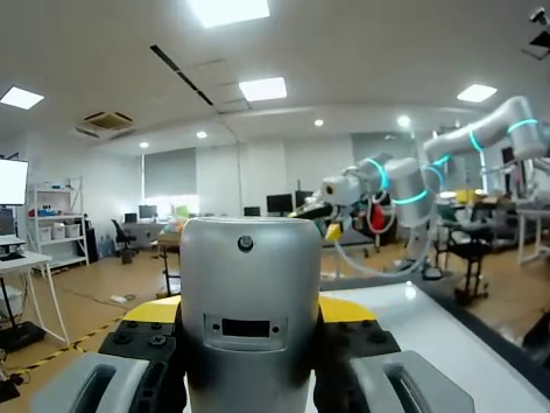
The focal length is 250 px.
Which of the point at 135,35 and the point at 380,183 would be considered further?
the point at 135,35

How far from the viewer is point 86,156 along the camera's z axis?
3931 mm

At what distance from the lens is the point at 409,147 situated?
4695mm

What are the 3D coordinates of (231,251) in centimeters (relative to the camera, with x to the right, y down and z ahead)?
(-1.3, 1.4, 7.5)

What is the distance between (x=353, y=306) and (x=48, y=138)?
5.230 metres

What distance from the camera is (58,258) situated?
3066 millimetres

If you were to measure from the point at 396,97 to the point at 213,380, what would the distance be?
4.381m

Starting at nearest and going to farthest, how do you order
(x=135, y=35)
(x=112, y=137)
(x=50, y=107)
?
(x=135, y=35)
(x=50, y=107)
(x=112, y=137)

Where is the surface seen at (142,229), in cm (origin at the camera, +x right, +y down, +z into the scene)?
(-292.1, 54.1, 492.1)

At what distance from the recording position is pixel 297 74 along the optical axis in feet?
9.236

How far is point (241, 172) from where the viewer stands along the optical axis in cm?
495.3

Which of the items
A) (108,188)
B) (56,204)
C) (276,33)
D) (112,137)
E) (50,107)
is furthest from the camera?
(108,188)

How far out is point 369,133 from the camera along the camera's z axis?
486.0 cm

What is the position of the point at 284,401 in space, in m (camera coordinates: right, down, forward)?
(0.006, 0.074, 0.072)

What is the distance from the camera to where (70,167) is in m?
3.540

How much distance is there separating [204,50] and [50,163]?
11.853ft

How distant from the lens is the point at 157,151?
16.619ft

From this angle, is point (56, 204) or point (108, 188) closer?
point (56, 204)

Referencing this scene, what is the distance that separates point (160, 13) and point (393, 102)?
12.325 feet

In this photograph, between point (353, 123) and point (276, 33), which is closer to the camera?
point (276, 33)

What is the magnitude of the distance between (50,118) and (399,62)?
5167mm

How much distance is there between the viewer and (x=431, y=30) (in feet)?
5.524

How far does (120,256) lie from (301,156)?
4.433m
